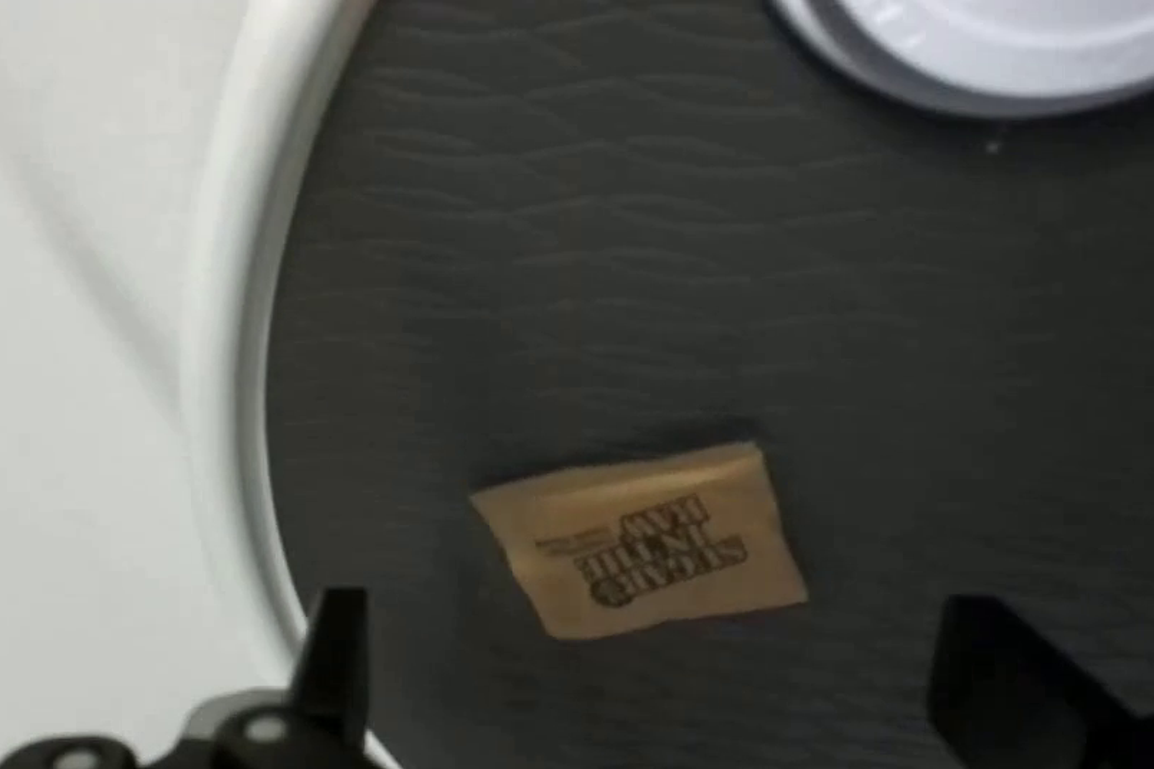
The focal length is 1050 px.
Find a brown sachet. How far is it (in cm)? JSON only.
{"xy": [645, 544], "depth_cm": 23.2}
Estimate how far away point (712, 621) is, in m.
0.25
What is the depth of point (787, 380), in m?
0.20
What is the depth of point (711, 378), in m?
0.20
